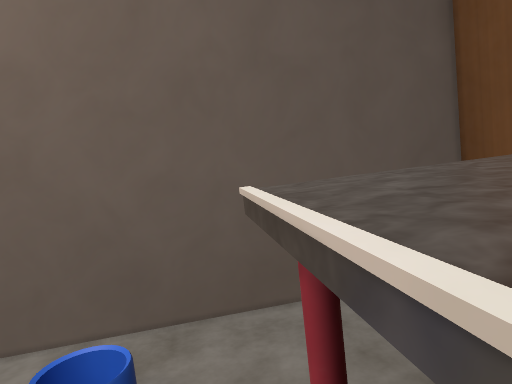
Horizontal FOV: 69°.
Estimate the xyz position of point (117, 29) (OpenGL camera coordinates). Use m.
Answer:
(-0.682, 0.800, -1.834)

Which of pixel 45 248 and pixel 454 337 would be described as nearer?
pixel 454 337

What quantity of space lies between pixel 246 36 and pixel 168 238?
113.7 cm

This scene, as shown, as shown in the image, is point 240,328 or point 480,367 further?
point 240,328

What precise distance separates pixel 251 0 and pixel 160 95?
688mm

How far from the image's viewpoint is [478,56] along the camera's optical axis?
2023 millimetres

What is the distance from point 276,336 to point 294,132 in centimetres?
105.4

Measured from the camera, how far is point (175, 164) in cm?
193.9

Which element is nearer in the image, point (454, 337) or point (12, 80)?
point (454, 337)

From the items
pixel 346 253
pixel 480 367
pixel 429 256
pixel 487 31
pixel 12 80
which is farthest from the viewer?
pixel 487 31

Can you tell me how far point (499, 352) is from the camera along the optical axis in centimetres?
13.6

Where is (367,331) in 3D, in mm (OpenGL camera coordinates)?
(512, -641, -1711)

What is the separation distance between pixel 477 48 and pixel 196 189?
66.94 inches

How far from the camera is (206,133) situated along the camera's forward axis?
195.6 centimetres

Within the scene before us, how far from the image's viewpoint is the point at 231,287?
204.9cm

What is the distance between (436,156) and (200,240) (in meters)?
1.467

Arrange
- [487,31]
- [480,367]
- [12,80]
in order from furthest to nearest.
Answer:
[487,31]
[12,80]
[480,367]

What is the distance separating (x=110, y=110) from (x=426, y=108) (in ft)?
5.756

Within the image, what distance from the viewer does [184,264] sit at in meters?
1.991

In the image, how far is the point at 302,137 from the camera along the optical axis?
2054 millimetres

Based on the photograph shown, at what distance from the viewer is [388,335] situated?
21.9 centimetres

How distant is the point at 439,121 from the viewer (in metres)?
2.202

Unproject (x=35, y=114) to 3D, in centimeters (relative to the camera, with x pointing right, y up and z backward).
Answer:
(-106.4, 37.4, -179.7)
